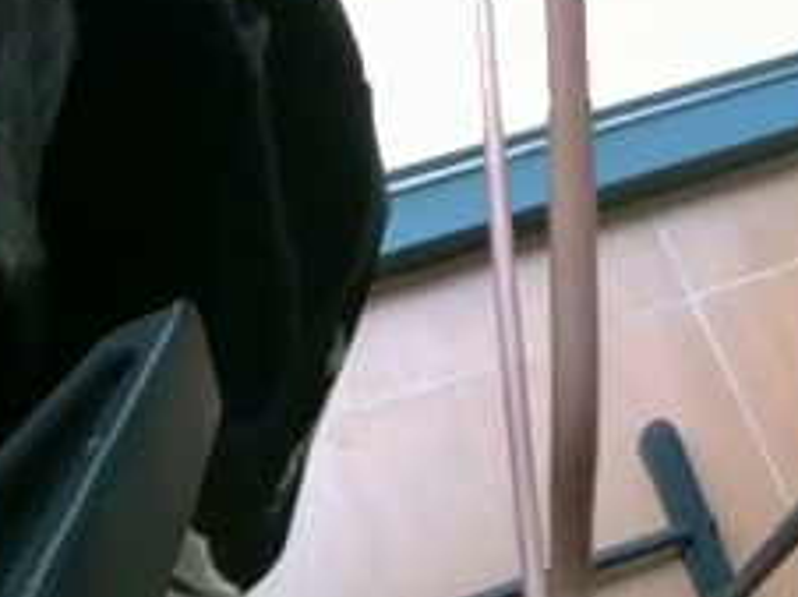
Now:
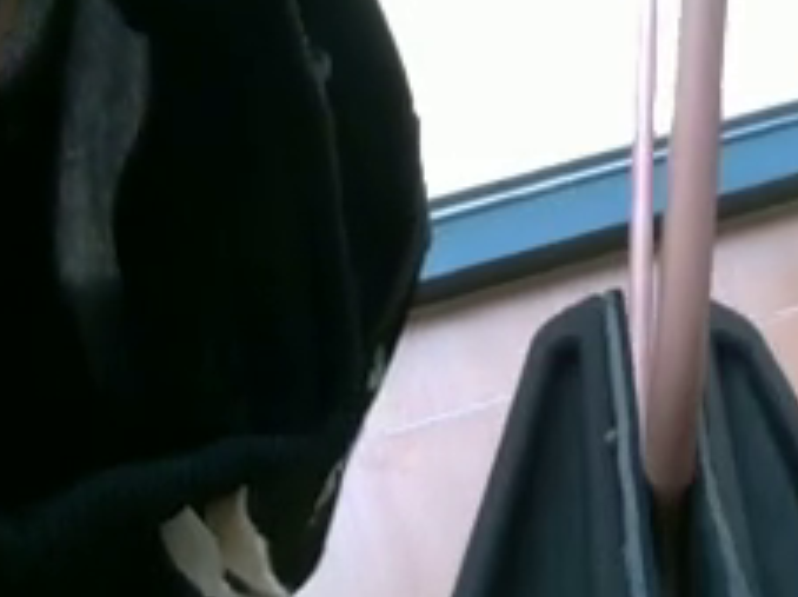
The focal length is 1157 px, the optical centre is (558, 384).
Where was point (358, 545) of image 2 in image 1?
[323, 527]
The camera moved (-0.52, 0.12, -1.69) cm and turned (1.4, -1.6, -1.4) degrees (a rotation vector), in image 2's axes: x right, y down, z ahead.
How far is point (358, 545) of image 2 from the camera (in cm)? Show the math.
In image 1: (323, 527)
Lens distortion: small
Corrected for the turn = (323, 527) rotated by (-1.4, 1.6, 1.4) degrees = (352, 550)
Shift in x = 352 - 358 = -6 px, too small to triangulate
Depth by eye: about 125.2 cm
